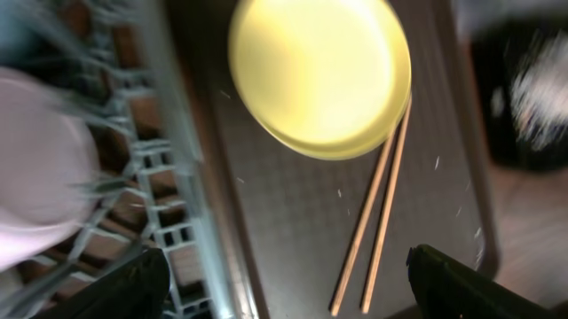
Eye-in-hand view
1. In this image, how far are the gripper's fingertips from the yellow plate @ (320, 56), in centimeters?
approx. 24.4 centimeters
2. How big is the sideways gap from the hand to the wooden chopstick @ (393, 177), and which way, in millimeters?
right by 118 millimeters
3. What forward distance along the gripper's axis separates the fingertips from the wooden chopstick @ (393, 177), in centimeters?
approx. 20.5 centimeters
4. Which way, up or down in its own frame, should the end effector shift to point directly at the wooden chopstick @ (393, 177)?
down
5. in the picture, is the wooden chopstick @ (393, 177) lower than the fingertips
no
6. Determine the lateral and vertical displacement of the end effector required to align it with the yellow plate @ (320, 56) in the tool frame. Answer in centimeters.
right by 3.5 centimeters, up by 3.8 centimeters
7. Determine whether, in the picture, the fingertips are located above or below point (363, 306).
above
